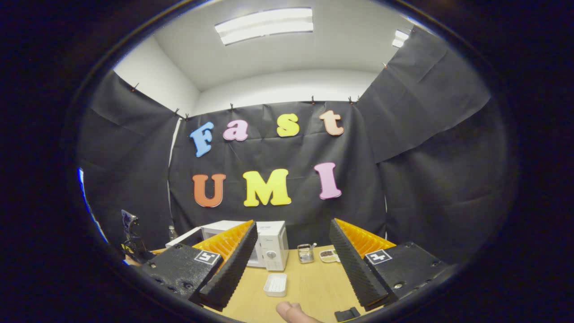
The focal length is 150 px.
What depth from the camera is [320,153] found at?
113.3 cm

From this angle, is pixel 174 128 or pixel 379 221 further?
pixel 174 128

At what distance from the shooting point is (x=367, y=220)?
0.919m

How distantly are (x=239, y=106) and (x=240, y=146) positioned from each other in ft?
1.792

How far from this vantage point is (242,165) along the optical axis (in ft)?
3.588

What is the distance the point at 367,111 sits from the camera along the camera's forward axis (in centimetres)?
112.3

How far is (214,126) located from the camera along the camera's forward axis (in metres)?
1.176

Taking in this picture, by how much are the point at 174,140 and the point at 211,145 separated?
19.30 inches

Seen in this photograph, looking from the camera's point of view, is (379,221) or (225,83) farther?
(225,83)

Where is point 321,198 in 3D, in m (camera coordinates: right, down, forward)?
(0.237, 0.287, 1.009)

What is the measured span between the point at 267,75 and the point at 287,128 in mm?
1623

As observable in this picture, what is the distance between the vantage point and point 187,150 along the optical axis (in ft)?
3.429

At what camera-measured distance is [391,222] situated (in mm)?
814

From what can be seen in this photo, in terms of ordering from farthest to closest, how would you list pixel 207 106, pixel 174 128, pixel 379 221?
pixel 207 106
pixel 174 128
pixel 379 221

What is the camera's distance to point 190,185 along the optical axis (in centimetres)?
96.2

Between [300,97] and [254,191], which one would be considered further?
[300,97]

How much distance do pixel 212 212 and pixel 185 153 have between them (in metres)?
0.630

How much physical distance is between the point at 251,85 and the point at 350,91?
5.011ft

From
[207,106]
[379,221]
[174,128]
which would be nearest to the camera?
[379,221]

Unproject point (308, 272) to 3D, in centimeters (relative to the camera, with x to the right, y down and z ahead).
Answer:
(8.7, 56.3, 47.8)

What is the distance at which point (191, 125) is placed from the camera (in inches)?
45.13

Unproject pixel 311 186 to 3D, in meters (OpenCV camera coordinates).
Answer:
(0.166, 0.189, 1.043)

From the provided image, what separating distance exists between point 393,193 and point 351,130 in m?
0.701
